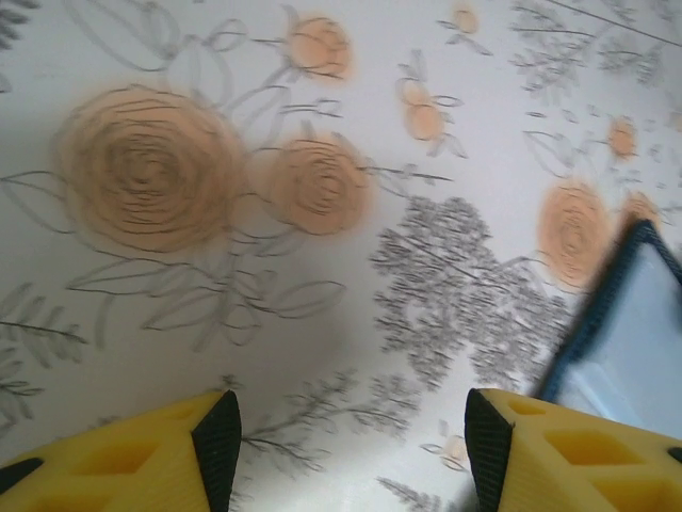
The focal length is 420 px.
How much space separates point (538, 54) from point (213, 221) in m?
0.137

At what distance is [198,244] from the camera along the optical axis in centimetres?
10.0

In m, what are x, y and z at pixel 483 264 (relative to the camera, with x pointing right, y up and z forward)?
(0.046, -0.002, 0.138)

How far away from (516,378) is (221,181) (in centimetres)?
11.4

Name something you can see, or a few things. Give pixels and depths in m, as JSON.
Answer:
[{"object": "card holder", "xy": [632, 339], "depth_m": 0.170}]

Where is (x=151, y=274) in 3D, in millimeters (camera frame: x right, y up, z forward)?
(-44, -4, 95)

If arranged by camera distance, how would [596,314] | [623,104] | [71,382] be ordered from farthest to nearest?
[623,104] > [596,314] > [71,382]

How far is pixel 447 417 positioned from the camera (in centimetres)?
12.8

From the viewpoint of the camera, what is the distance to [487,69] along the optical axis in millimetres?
144

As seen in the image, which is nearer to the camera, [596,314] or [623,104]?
[596,314]

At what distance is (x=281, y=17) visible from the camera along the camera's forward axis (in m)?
0.113

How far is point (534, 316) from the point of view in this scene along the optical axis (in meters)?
0.147

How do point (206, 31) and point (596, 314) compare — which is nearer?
point (206, 31)

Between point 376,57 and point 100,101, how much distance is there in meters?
0.077

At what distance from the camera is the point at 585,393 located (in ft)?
0.511

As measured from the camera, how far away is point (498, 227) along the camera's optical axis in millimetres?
142

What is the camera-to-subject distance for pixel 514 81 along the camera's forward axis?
5.89 inches

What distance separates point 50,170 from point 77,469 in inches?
2.40
